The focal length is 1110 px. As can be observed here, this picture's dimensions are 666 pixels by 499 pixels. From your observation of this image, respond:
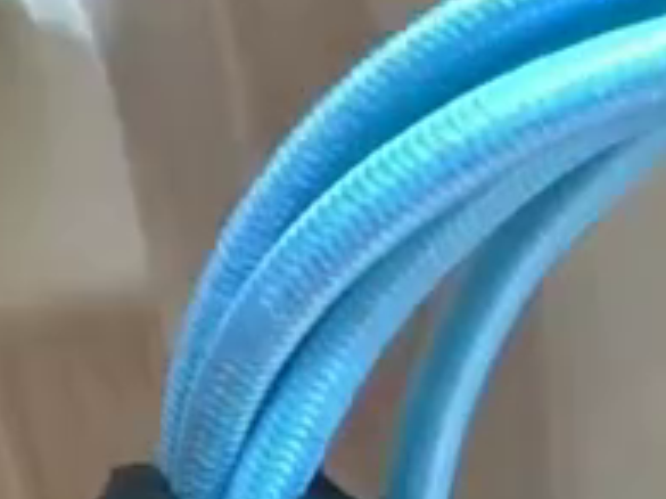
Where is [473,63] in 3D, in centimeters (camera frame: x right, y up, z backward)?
(1.1, 1.5, -9.2)

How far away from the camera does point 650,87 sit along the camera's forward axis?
0.288 ft

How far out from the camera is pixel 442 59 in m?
0.092

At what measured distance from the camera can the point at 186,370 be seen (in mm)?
97

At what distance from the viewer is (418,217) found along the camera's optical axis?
0.091 metres

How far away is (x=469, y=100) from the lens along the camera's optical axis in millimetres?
90

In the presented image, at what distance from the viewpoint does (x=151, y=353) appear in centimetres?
16.9

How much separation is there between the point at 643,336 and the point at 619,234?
0.053 feet

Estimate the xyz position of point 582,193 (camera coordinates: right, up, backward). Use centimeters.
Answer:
(2.1, 0.5, -10.2)

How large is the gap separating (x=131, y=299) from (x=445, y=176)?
8.8 centimetres

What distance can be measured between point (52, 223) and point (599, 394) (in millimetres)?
87

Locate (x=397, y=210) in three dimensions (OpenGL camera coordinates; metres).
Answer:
(0.005, 0.003, -0.090)

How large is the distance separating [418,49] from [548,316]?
89 millimetres

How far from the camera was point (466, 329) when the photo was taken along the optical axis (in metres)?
0.109

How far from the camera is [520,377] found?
0.175 metres

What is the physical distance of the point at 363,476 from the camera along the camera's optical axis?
0.537 feet

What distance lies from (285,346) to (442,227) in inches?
0.64
